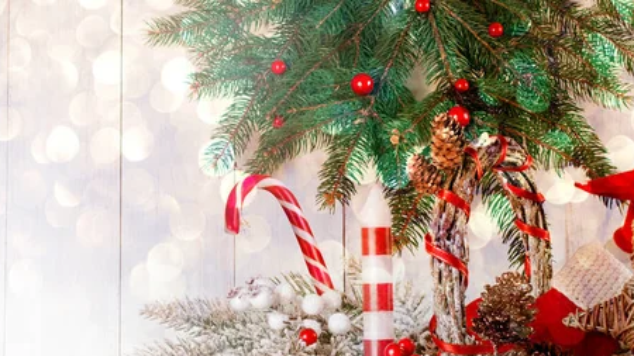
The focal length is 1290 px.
Determine the physical width of the pine cone @ (505, 310).
That'd be about 5.6 cm.
Next: the pine cone @ (505, 310) or the red candy cane @ (290, 215), which is closer to the camera?
The closer one is the pine cone.
How wide must the gripper open to fit around the red candy cane @ (290, 215)?
The red candy cane @ (290, 215): about 7.1 cm.
Judging from the image, how far is the pine cone @ (505, 310) from the red candy cane @ (290, 215)?
Straight line: 31.2 cm.
